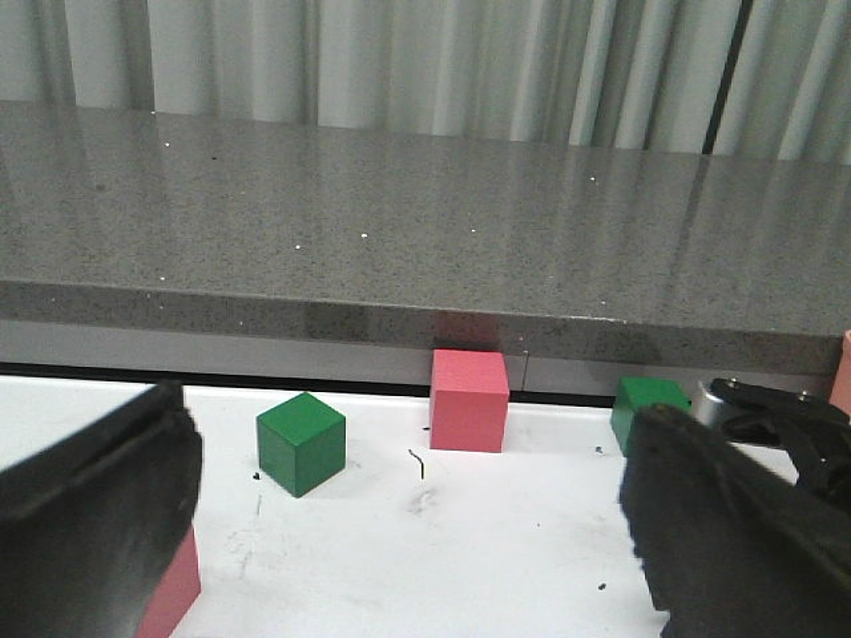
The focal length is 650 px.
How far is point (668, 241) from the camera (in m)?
0.737
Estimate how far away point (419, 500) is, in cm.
48.7
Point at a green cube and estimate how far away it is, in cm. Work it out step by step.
Pixel: (302, 443)
Edge pixels: (259, 468), (343, 416)
Size in pixels = √((343 − 259)² + (468 − 416)²) = 99 px
Real size ≈ 7.7 cm
Distance = focal length × real size ÷ size in pixels = 650 × 7.7 ÷ 99 = 50.6 cm
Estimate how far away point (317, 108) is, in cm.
116.0
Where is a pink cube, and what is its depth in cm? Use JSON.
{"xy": [468, 400], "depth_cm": 51.3}
